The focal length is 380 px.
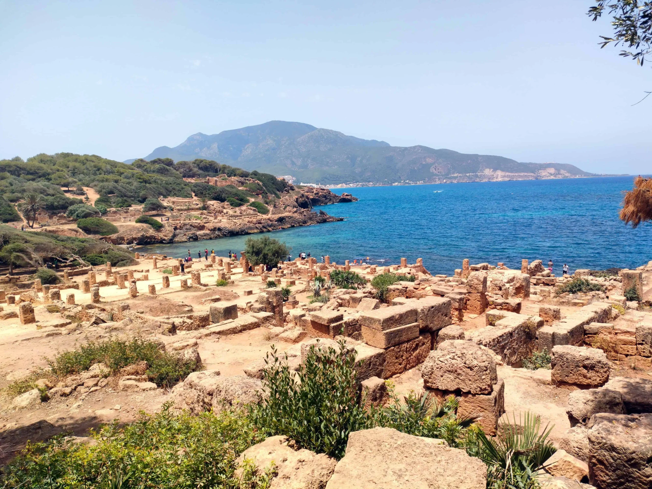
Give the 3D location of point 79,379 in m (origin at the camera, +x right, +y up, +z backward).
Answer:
(-5.38, -2.95, -8.18)

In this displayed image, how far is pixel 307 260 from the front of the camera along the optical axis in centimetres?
3491

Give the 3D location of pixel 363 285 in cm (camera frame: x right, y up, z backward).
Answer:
(226, -250, -2294)

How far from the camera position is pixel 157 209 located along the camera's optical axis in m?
68.6

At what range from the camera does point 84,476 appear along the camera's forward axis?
3555 mm

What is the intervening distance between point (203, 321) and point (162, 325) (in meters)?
1.40

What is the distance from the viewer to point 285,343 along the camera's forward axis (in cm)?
1066

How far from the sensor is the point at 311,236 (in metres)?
61.7

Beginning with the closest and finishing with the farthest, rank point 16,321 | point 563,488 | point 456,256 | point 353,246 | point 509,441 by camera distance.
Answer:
point 563,488
point 509,441
point 16,321
point 456,256
point 353,246

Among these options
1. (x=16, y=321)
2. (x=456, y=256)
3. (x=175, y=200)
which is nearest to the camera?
(x=16, y=321)

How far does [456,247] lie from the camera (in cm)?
4725

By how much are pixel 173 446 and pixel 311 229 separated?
6803 cm

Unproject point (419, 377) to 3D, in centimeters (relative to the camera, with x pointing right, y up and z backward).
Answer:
(187, -267, -753)

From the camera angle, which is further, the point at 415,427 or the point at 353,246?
the point at 353,246

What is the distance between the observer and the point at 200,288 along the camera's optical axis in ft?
80.6

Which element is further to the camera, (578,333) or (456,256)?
(456,256)

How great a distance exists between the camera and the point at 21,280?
27.6 meters

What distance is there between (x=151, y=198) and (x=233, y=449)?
242 ft

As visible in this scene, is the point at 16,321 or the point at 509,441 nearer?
the point at 509,441

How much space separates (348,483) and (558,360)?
586 centimetres

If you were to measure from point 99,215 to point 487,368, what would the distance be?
65.7 meters

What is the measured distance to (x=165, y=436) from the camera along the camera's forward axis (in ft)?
14.3

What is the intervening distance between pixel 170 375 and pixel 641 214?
386 inches
